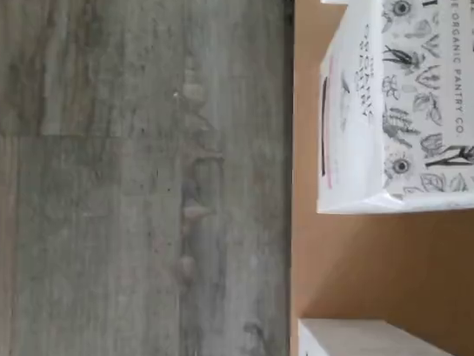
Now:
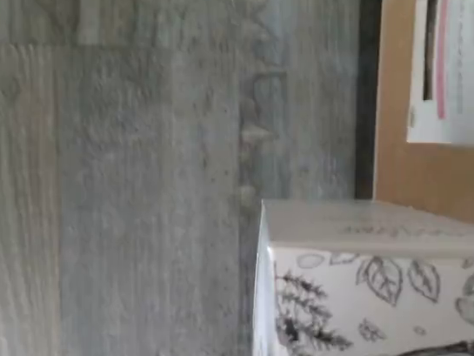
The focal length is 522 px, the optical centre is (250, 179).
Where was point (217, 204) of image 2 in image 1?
[160, 275]
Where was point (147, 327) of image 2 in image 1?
out of view
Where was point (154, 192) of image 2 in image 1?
[102, 264]
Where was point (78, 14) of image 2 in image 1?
[43, 110]
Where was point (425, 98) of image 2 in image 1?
[323, 174]
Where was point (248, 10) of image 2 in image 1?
[190, 106]
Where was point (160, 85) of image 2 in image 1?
[112, 169]
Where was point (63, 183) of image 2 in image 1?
[20, 256]
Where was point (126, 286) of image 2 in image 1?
[72, 354]
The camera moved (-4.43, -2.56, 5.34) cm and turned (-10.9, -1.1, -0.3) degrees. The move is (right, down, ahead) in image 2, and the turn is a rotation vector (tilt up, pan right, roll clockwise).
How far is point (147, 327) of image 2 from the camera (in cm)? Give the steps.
Same point in image 1: out of view, so can't triangulate
Depth by eye: about 42.8 cm
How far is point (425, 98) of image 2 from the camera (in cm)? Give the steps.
Same point in image 1: (323, 174)
Lens distortion: small
Without the rotation = (323, 174) rotated by (10.9, 1.1, 0.3) degrees = (335, 74)
Shift in x = 335 - 425 = -90 px
Pixels from centre = 335 - 250 = 85 px
Depth = (focal length * move right - pixels from centre * move ahead) / shift = (522 * (-4.43) - 85 * 5.34) / (-90) = (-2312.46 - 453.9) / (-90) = -2766.36 / (-90) = 30.7 cm
